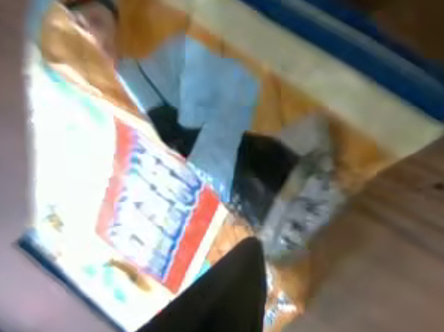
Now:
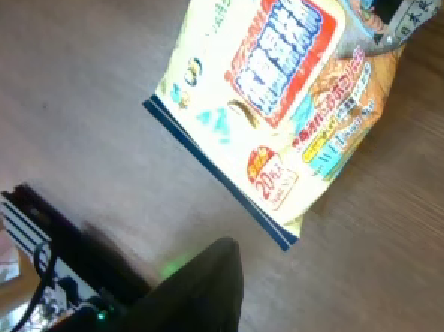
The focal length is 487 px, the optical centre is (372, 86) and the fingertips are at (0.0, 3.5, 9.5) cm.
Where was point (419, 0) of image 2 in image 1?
[304, 196]
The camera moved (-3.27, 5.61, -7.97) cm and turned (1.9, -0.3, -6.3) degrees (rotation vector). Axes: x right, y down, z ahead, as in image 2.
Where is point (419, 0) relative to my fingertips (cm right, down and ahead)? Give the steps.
Match in image 1: (304, 196)
Lens distortion: small
With the camera's turn undone = (304, 196) rotated by (-1.9, 0.3, 6.3) degrees = (293, 205)
Shift in y = 205 - 0 = 205 px
Pixels from centre = 205 - 86 = 119 px
Depth = (focal length * move down - pixels from centre * move ahead) / shift = (487 * 5.61 - 119 * (-7.97)) / 205 = (2732.07 - (-948.43)) / 205 = 3680.5 / 205 = 18.0 cm
Right of the camera = (x - centre x) * depth / focal length = (419 - 372) * 18.0 / 487 = 1.7 cm
Down from the camera = (y - centre y) * depth / focal length = (0 - 86) * 18.0 / 487 = -3.2 cm
From the fingertips = (right, down, depth) - fingertips = (1.7, -3.2, 18.0) - (0.0, 3.5, 9.5) = (1.7, -6.7, 8.5) cm
Between the fingers? no
